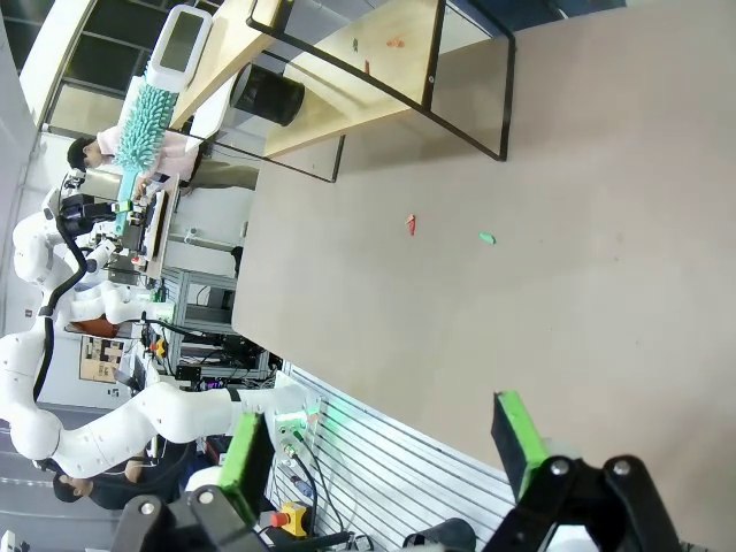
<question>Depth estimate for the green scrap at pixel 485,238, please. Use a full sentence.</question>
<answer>The picture puts the green scrap at pixel 485,238 at a depth of 0.516 m.</answer>
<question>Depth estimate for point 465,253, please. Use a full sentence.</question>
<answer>The picture puts point 465,253 at a depth of 0.540 m.</answer>
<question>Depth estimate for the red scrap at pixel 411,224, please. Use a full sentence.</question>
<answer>The picture puts the red scrap at pixel 411,224 at a depth of 0.626 m.</answer>
